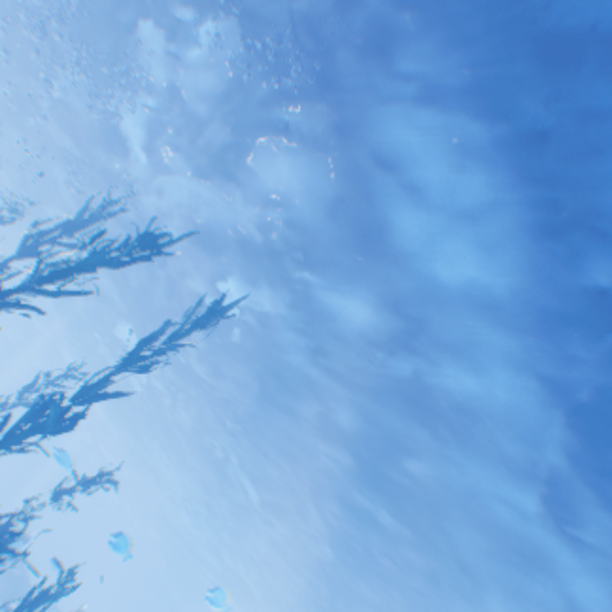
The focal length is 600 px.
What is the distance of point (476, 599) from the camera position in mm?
17348

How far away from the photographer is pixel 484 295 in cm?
1195

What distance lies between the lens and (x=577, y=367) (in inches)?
434

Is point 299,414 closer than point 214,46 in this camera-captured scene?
No

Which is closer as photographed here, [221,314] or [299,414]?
[221,314]

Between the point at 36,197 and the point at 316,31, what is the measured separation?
24.0m

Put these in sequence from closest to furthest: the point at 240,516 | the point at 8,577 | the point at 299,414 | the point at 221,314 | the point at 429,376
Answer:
the point at 221,314
the point at 429,376
the point at 299,414
the point at 8,577
the point at 240,516

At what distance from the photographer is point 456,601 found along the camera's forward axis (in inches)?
722

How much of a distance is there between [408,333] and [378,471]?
6.03 metres

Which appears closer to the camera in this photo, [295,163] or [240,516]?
[295,163]

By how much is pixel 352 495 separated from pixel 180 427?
1461 centimetres

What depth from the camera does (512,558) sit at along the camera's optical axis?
15.1 meters

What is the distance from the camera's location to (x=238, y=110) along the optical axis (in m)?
15.3

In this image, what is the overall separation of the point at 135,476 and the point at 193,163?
38377mm

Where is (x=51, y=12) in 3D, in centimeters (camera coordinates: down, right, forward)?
(-927, -817, 2050)

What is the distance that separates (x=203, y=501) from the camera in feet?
120

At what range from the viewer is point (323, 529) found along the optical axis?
78.1 ft

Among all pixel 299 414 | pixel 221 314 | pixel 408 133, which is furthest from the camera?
pixel 299 414

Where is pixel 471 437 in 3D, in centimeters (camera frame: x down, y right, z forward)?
(319, 394, 1417)

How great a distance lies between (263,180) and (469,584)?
13016 mm

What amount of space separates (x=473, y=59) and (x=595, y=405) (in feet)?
21.0

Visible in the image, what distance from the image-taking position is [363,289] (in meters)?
14.8

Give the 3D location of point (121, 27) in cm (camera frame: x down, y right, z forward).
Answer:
(-759, -511, 1765)
